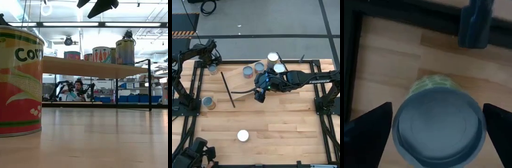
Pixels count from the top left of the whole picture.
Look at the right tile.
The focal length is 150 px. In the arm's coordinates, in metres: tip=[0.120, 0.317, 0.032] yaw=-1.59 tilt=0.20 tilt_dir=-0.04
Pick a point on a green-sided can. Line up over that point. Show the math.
Green-sided can: at (438, 125)
Where the gripper would land: (440, 111)
Gap right in the image ≈ -0.002 m
Gap up in the image ≈ -0.008 m
Image right, in the arm's axes = (cos(yaw), sin(yaw)) = (cos(-1.59), sin(-1.59)) = (-0.019, -1.000)
Image up, in the arm's axes = (-sin(yaw), cos(yaw)) = (1.000, -0.019)
Move = gap right × image right + gap up × image up = -0.002 × (-0.019, -1.000) + (-0.008) × (1.000, -0.019) = (-0.008, 0.002) m
Goal = tip + move = (0.120, 0.317) + (-0.008, 0.002) = (0.112, 0.319) m
Distance to move = √((-0.008)² + 0.002²) = 0.008 m
Lined up already (within 0.02 m)? 0.008 < 0.02, so yes
